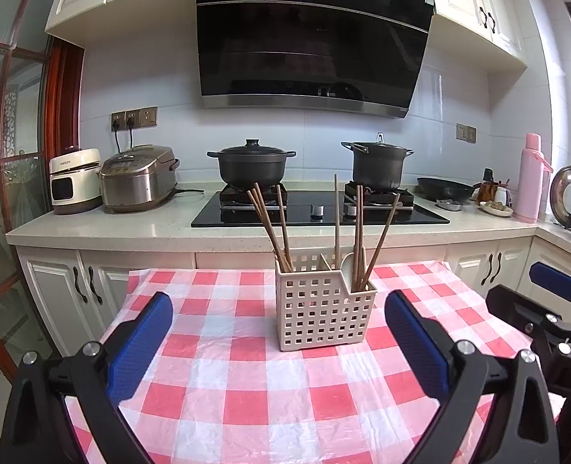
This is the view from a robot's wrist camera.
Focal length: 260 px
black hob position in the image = (321,209)
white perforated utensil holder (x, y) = (324,308)
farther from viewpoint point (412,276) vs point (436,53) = Point (436,53).
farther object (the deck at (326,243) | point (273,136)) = No deck in view.
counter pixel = (112,222)
